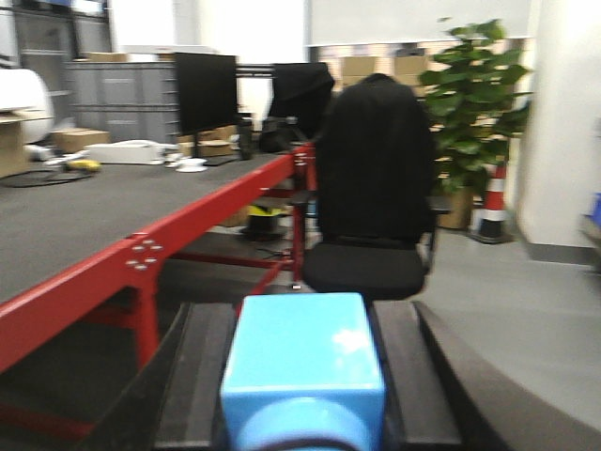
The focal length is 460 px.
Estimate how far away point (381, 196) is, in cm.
203.0
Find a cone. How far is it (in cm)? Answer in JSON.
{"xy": [493, 203], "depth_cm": 309.3}
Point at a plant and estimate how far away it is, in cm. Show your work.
Location: (473, 102)
Edge pixels: (464, 26), (490, 164)
Apparent size = √((490 - 464)² + (164 - 26)²) = 140 px
Actual size ≈ 96.4 cm
Distance = focal length · actual size / apparent size = 460 · 96.4 / 140 = 316.7 cm
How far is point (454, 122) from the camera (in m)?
3.089
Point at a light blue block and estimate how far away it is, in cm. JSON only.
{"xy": [303, 362], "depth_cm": 8.6}
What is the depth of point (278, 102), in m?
2.578
